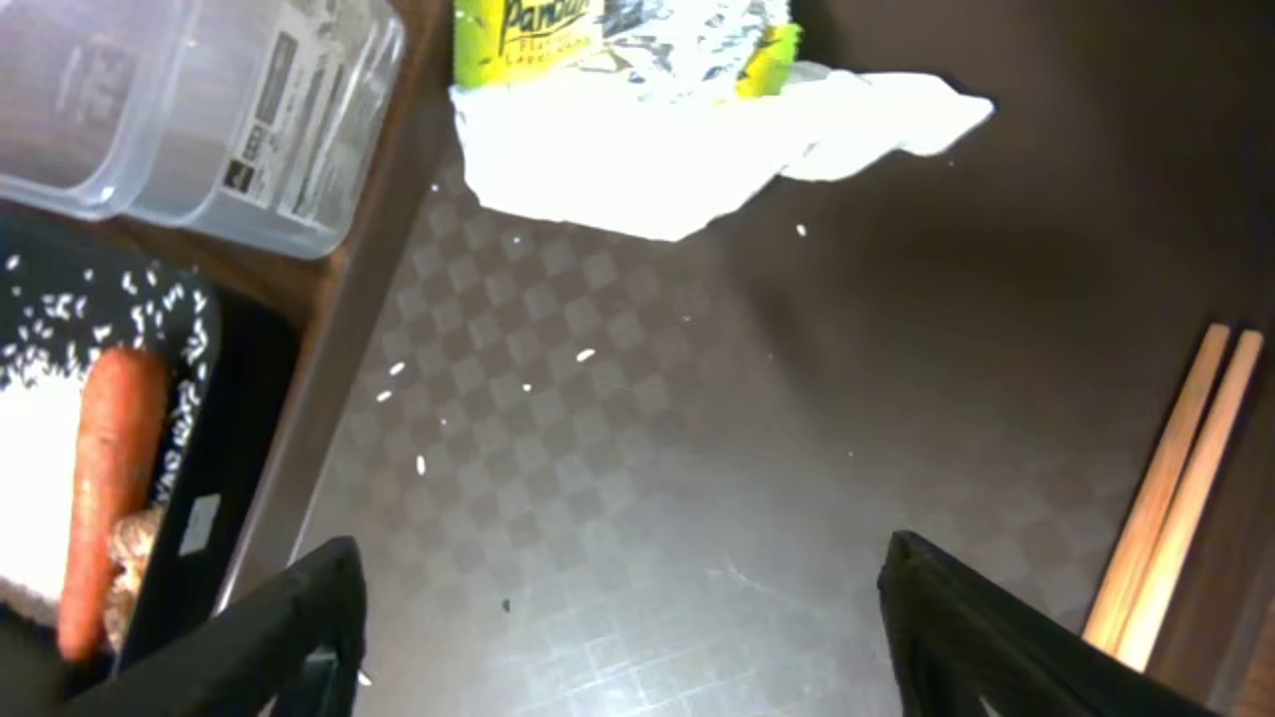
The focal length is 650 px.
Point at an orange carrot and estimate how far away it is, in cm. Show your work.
Pixel: (126, 389)
Endpoints: (72, 662), (134, 351)
Apparent span = sqrt((134 - 72)**2 + (662 - 351)**2) = 317 px
Real span ~ 13.2 cm
Distance from the camera = focal length * real span / apparent span = 650 * 13.2 / 317 = 27.1 cm
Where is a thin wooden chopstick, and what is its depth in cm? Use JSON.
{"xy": [1126, 568], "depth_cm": 17.5}
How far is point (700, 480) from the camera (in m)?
0.21
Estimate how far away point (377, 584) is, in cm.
24.5
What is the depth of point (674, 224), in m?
0.22
